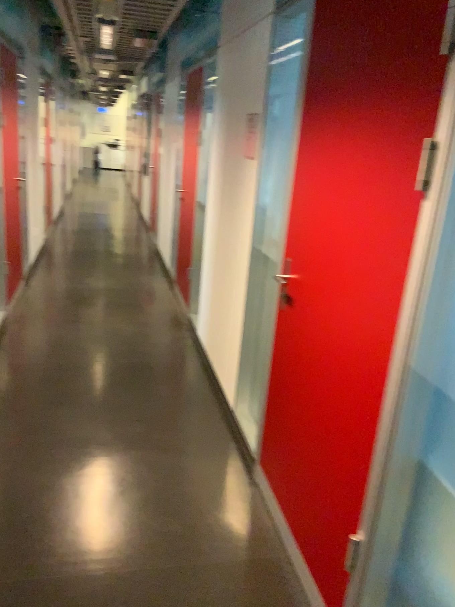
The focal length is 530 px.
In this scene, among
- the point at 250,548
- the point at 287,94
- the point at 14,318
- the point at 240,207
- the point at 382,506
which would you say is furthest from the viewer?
the point at 14,318

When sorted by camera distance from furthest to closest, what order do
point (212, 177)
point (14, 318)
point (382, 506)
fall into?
point (14, 318)
point (212, 177)
point (382, 506)

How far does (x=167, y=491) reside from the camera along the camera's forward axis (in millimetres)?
2463

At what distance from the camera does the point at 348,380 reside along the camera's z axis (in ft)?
5.55

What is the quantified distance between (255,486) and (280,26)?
2167 mm

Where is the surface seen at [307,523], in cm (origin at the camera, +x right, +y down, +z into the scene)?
(30, 84, 203)

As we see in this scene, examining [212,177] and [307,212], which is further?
[212,177]

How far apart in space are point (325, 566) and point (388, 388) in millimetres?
713

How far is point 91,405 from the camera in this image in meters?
3.15

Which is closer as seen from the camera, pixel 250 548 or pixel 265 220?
pixel 250 548

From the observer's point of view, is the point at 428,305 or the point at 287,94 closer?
the point at 428,305

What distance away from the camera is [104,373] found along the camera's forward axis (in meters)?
3.58

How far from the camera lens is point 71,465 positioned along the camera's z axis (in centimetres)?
257

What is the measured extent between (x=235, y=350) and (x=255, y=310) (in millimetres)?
696

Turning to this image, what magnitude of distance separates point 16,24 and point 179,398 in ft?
9.20

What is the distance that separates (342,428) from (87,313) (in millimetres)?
3362

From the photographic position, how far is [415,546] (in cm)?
149

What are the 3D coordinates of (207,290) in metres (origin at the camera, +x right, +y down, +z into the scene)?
(-0.13, -0.08, 3.42)

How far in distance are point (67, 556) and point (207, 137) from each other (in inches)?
101

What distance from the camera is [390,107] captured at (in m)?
1.48

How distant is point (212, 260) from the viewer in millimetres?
3348

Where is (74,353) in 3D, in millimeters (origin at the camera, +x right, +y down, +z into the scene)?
(-1101, 357, 3835)

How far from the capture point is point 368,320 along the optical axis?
5.07 ft
